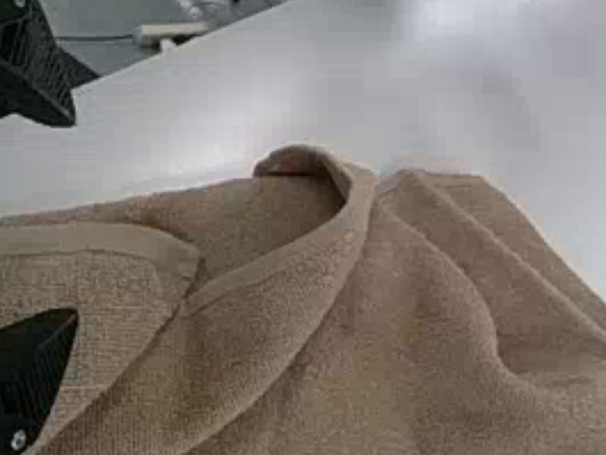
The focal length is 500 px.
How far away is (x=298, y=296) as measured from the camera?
0.224m

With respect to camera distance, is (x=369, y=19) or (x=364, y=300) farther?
(x=369, y=19)

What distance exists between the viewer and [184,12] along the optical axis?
1.498m

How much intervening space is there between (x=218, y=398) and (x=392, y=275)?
0.124 metres

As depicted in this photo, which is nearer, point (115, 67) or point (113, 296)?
point (113, 296)

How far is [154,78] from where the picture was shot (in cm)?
31.3

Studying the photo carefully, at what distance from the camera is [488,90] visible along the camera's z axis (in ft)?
1.492

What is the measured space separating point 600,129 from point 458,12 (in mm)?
176

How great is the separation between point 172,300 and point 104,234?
0.048 metres

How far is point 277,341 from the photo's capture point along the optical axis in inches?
8.71

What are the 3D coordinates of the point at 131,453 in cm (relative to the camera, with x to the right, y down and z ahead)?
(-7.2, 9.5, 20.3)

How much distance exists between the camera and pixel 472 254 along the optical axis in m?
0.314

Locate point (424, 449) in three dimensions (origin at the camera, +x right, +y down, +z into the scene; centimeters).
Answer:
(6.2, 11.4, 26.4)

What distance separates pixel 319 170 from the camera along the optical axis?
28.3 cm

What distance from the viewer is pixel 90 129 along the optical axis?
10.92 inches

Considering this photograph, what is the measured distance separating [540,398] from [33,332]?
24.6 centimetres

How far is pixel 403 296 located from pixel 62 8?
142.8cm

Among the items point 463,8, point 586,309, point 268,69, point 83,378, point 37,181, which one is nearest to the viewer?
point 83,378

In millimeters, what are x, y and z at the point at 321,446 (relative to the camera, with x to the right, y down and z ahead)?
(8, 106, 244)

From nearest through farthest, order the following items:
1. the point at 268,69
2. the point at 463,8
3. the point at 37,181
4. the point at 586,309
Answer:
the point at 37,181 → the point at 586,309 → the point at 268,69 → the point at 463,8

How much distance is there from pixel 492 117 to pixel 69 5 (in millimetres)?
1330

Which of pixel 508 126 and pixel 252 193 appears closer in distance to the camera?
pixel 252 193

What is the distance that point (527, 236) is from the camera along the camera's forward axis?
353 millimetres
